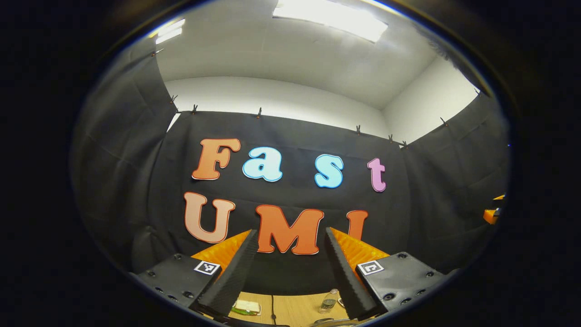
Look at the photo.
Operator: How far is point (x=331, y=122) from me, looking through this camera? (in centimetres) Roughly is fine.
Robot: 182 cm
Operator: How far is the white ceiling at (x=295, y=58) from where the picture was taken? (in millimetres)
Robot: 1581 mm
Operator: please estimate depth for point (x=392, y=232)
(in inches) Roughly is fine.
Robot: 28 in
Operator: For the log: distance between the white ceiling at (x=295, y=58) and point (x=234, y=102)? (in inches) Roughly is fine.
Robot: 46 in
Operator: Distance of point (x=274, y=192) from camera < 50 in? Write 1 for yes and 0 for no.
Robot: 1
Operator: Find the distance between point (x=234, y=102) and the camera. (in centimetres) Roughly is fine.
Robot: 164 cm
